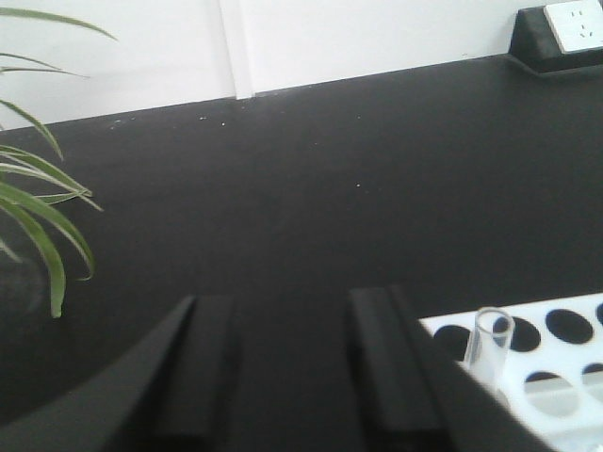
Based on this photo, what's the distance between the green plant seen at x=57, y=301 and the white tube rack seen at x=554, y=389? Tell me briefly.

Estimated: 394 mm.

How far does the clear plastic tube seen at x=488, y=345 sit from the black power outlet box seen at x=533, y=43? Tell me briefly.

About 640 mm.

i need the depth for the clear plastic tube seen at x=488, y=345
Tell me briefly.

Roughly 205 mm from the viewpoint.

